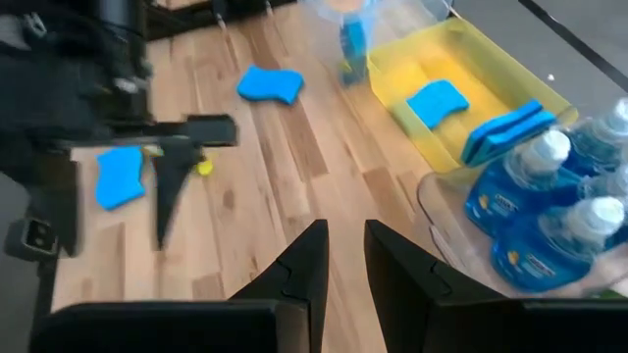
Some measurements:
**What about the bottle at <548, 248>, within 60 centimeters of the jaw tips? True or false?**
true

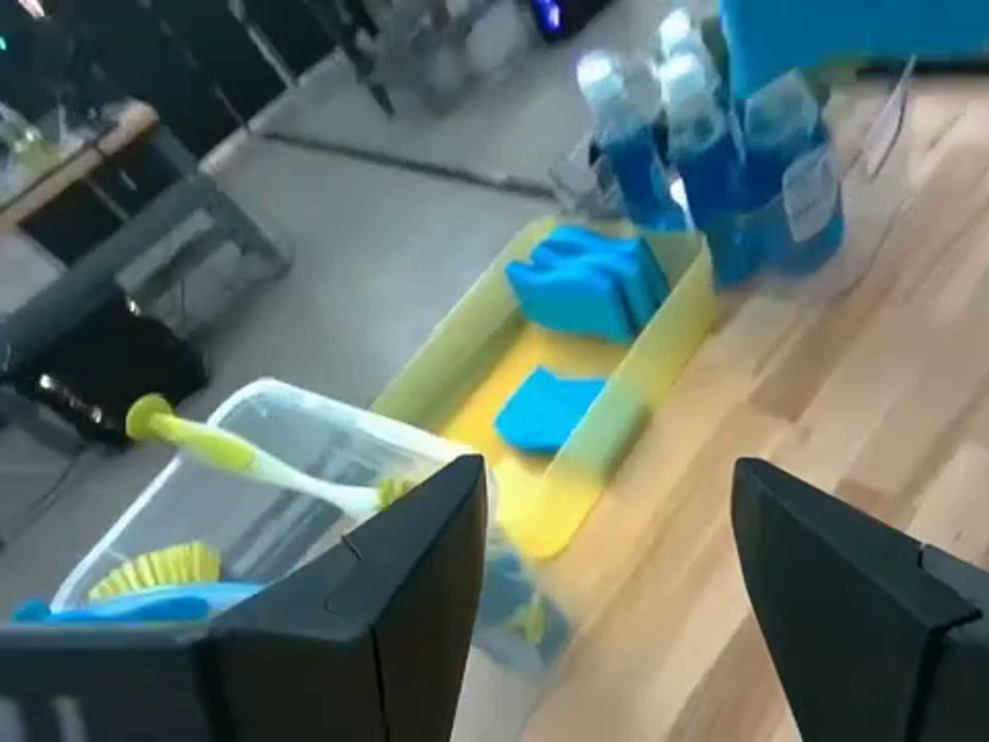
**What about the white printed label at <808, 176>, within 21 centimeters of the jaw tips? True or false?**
false

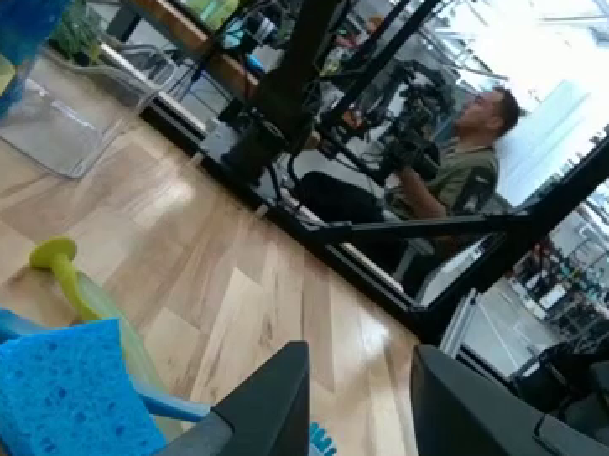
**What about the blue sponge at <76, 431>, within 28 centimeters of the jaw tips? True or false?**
true

